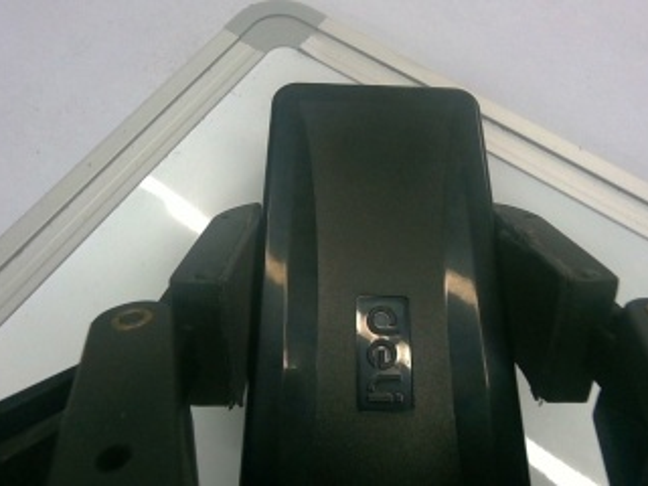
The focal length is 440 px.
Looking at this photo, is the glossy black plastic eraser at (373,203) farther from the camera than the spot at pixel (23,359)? no
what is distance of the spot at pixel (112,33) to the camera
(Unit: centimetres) 16.2 centimetres
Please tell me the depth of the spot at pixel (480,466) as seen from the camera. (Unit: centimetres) 6.7 centimetres
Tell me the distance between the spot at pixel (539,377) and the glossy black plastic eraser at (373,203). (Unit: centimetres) 4.2 centimetres
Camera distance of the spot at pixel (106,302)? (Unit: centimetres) 11.4 centimetres
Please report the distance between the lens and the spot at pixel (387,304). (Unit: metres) 0.076 metres
